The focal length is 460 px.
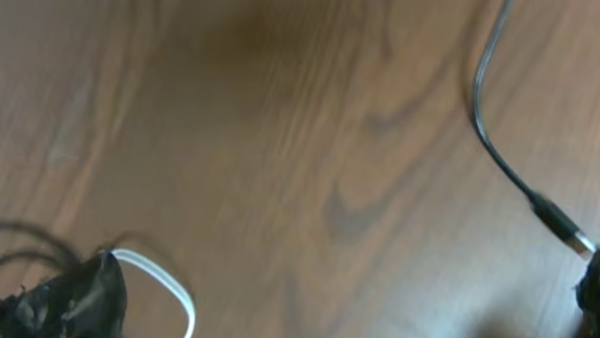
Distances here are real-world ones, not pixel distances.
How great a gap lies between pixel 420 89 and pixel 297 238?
0.142 metres

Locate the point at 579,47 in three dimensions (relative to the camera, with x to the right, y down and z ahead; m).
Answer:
(0.193, -0.084, 0.291)

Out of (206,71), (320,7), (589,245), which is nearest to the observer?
(589,245)

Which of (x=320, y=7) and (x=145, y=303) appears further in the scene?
(x=145, y=303)

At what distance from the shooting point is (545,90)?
11.71 inches

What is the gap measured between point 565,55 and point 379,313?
223 mm

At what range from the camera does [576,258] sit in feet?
0.953

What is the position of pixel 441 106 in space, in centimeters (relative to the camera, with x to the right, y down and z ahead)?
(10.2, -4.5, 31.8)

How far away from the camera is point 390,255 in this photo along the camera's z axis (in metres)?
0.327

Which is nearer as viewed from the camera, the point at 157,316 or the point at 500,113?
the point at 500,113

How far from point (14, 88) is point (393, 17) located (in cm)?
33.9

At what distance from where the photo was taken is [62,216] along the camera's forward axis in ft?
1.337

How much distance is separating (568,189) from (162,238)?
304mm

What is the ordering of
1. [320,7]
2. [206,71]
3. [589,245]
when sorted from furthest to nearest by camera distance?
1. [206,71]
2. [320,7]
3. [589,245]

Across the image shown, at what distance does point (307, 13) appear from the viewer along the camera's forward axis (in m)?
0.349

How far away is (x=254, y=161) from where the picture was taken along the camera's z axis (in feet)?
1.176

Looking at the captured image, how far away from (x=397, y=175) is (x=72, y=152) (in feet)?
0.903

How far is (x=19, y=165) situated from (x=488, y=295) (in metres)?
0.400

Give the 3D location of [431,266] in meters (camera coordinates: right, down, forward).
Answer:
(0.093, 0.068, 0.318)

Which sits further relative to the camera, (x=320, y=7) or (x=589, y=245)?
(x=320, y=7)

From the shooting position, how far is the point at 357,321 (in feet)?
1.091

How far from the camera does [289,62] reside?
35.2 centimetres

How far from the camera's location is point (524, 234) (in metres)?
0.300
